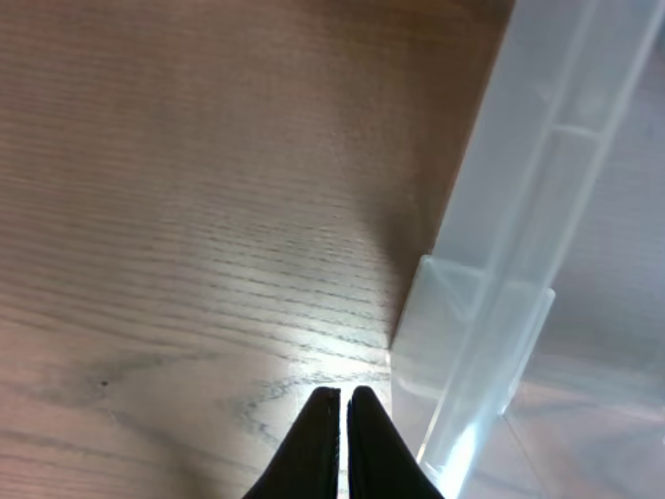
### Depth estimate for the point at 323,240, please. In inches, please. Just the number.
8.9

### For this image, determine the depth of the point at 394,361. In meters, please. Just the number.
0.243

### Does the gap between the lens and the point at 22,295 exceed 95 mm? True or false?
True.

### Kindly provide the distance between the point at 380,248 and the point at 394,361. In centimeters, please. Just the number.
6.4

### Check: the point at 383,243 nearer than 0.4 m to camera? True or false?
True.

